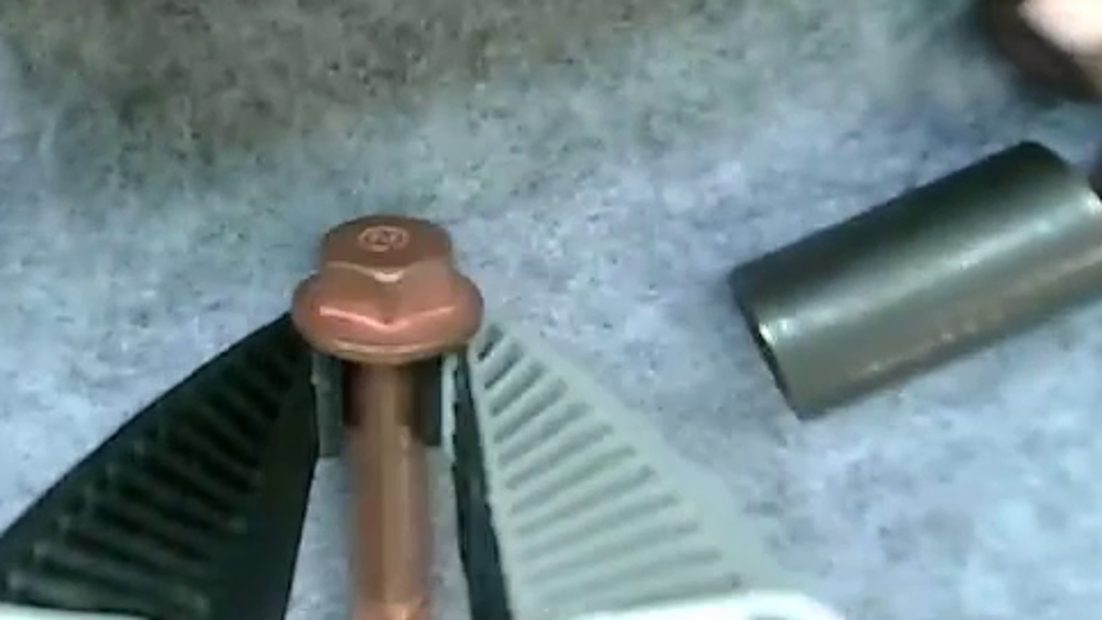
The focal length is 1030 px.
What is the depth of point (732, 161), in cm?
11.2
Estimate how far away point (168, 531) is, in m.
0.087
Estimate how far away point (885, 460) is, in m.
0.121
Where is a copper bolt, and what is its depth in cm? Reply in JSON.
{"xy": [385, 298], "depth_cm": 10.0}
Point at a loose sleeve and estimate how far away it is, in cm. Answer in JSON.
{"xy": [927, 275], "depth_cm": 10.0}
